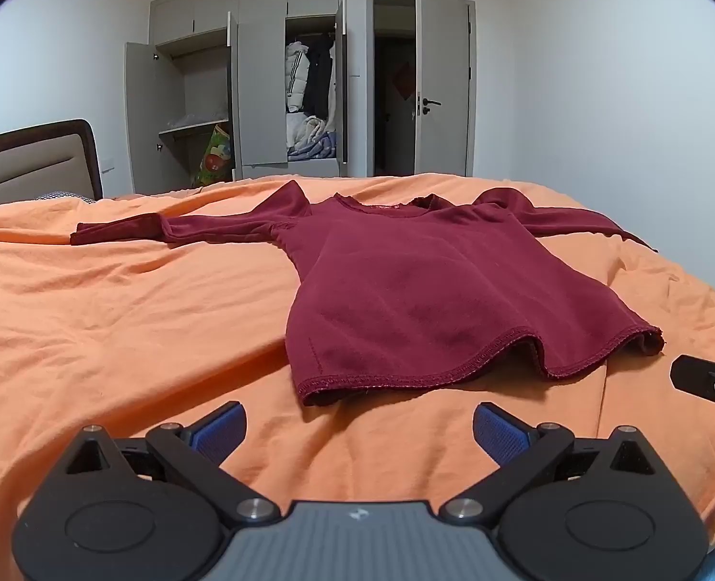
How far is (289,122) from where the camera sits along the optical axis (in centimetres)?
281.7

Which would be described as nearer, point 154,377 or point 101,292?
point 154,377

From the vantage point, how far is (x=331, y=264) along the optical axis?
33.2cm

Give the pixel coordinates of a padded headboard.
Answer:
(35, 163)

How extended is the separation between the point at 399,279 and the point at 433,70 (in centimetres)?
250.4

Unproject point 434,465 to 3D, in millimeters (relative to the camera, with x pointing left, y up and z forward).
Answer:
(-42, -95, 175)

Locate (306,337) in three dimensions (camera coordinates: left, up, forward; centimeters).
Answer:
(3.5, -3.2, 24.2)

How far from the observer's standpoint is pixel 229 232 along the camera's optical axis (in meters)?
0.514

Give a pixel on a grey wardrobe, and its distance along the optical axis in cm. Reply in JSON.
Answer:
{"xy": [260, 97], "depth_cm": 266.1}

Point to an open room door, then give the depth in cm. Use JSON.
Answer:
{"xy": [446, 91], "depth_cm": 239.6}

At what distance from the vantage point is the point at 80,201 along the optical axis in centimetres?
81.6

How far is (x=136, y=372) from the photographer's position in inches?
9.16

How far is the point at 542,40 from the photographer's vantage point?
1.962 meters

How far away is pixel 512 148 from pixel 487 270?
305.4cm

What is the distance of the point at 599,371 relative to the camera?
23.0cm

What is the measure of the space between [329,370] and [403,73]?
15.823ft

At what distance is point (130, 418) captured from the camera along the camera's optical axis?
0.189m

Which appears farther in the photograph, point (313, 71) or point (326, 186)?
point (313, 71)

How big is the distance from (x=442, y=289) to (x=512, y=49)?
3.336 metres

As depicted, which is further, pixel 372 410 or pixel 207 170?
pixel 207 170

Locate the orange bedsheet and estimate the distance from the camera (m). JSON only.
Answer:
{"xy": [116, 313], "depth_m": 0.339}
